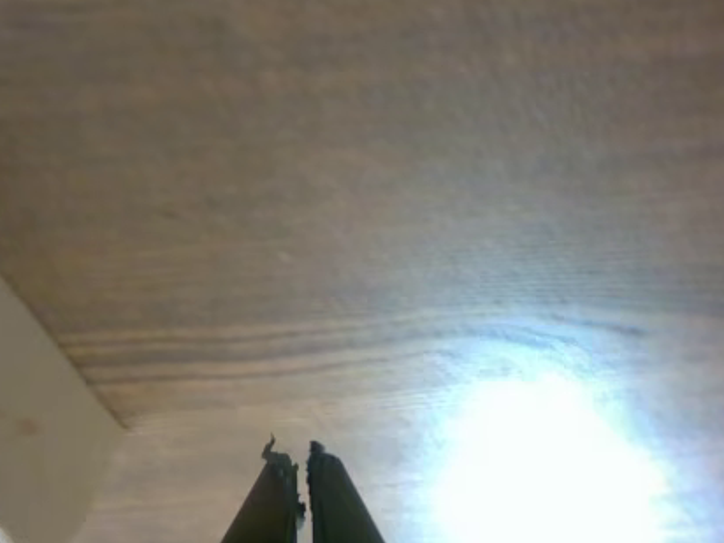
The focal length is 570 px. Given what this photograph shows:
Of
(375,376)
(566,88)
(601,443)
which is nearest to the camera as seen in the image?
(566,88)

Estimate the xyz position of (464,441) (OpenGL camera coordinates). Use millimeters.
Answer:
(54, -90, -308)

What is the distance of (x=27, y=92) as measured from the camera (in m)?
0.231

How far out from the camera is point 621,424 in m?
0.317

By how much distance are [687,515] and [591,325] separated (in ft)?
0.455

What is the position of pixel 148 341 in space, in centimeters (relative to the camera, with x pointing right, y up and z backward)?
(-10.4, -3.4, -26.8)

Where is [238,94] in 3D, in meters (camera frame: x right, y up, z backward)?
(-0.054, 0.077, -0.244)

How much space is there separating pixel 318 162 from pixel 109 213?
9.8 cm

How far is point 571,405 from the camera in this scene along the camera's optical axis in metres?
0.310

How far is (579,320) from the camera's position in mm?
297

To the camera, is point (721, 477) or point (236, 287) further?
point (721, 477)

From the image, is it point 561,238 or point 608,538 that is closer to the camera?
point 561,238

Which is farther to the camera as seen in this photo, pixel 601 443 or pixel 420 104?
pixel 601 443

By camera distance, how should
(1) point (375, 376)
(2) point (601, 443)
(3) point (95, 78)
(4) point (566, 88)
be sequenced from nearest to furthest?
1. (3) point (95, 78)
2. (4) point (566, 88)
3. (1) point (375, 376)
4. (2) point (601, 443)

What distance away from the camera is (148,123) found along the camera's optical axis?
24.2 cm

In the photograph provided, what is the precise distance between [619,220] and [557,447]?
0.124m

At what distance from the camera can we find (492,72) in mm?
258

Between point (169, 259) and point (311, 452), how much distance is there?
12.5 centimetres

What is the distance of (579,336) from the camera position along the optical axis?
29.9 cm

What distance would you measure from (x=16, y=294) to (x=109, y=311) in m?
0.044

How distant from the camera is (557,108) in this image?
26.6 cm

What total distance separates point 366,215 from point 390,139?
3.6 centimetres

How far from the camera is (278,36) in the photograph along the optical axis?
9.47 inches
